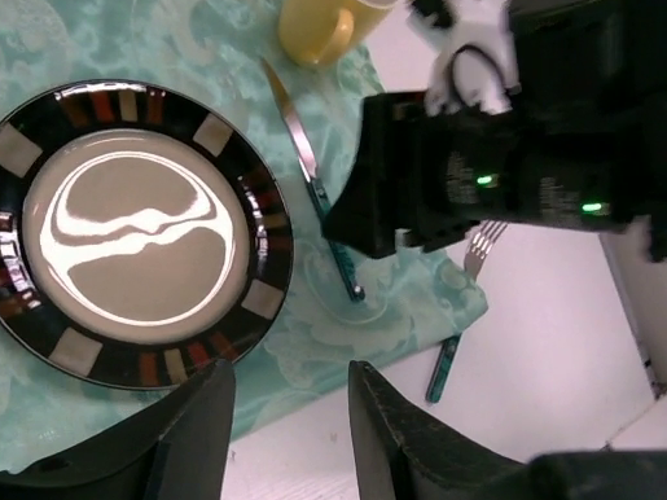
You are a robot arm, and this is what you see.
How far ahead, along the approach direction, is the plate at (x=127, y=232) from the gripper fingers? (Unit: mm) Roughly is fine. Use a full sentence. To be level with the plate, the gripper must still advance 192mm.
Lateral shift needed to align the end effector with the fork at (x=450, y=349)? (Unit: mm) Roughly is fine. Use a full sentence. Laterally, the fork at (x=450, y=349) lies away from the gripper tips by 144mm right.
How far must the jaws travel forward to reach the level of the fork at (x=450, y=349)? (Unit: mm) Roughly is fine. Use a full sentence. The approach depth from the fingertips to the fork at (x=450, y=349) is about 201mm.
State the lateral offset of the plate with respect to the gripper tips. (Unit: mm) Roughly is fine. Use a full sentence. The side-to-side move that centers the gripper on the plate is 123mm left.
